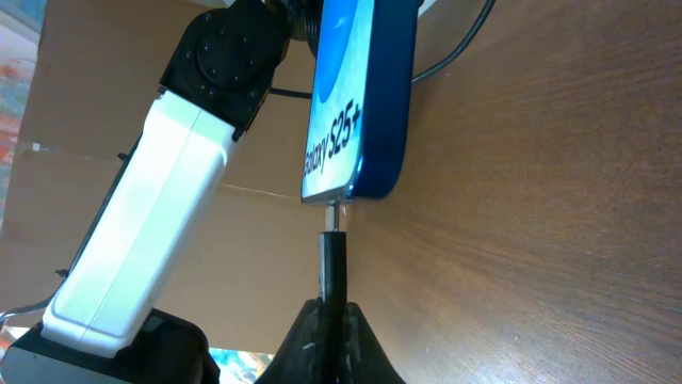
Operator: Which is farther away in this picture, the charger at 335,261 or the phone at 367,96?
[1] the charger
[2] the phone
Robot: 1
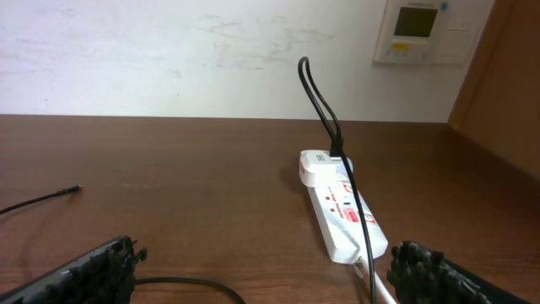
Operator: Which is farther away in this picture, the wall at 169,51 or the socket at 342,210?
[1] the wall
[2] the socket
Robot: 1
